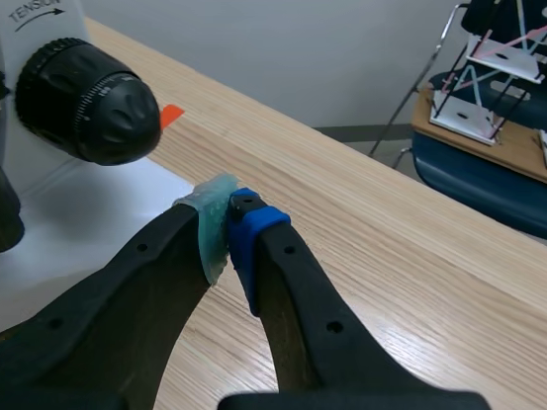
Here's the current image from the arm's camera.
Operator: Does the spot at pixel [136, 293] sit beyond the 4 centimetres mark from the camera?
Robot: yes
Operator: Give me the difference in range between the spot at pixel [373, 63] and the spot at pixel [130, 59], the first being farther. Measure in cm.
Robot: 76.4 centimetres
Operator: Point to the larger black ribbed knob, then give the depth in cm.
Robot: [60, 94], 17.0 centimetres
